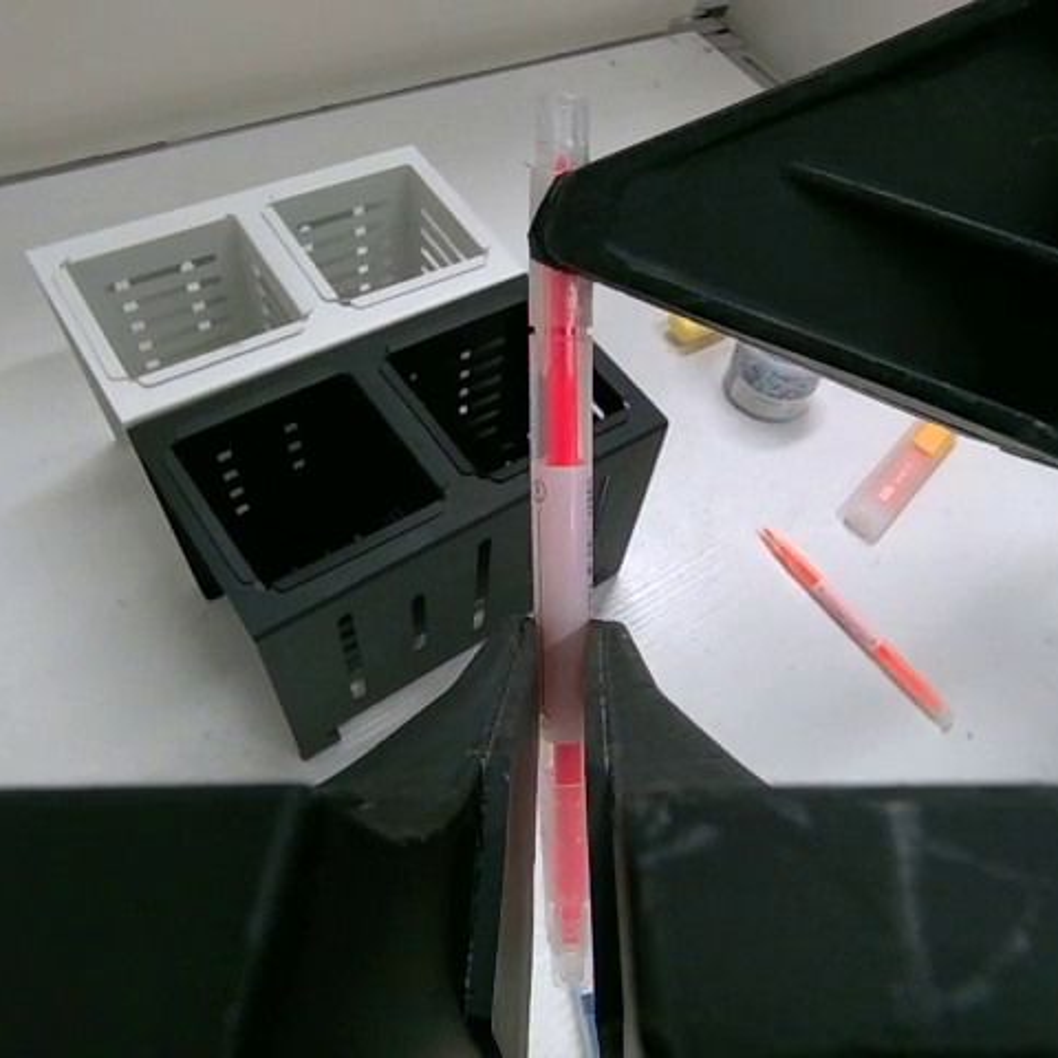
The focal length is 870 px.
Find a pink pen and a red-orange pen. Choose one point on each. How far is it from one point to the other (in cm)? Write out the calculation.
Pink pen: at (560, 298), depth ≈ 13.1 cm
Red-orange pen: at (785, 552), depth ≈ 50.0 cm
Offset across the image ≈ 12.0 cm
Depth offset = 50.0 - 13.1 = 36.9 cm
Straight-line distance = sqrt(offset across the image^2 + depth offset^2) = sqrt(12.0^2 + 36.9^2) = 38.8 cm
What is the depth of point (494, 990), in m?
0.070
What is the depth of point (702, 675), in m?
0.451
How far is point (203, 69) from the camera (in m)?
0.606
